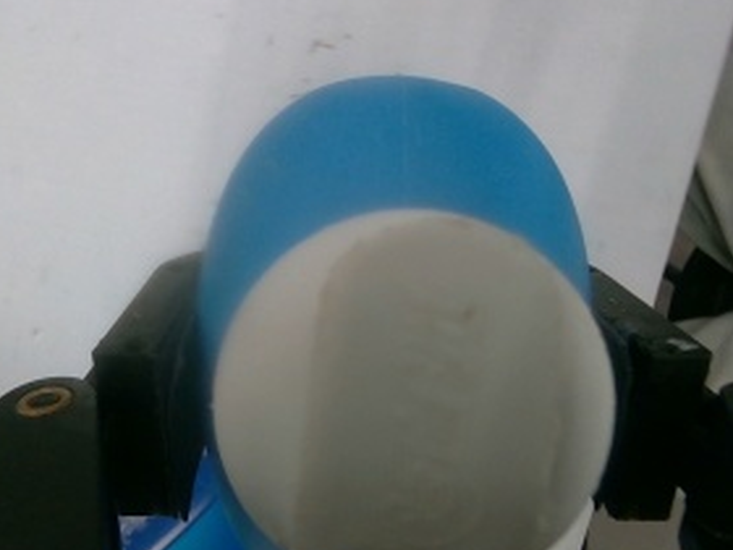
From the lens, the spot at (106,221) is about 15.4 inches away.
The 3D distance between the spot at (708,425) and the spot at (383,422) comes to 1.7 inches.
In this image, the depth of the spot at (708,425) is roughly 3.0 inches.
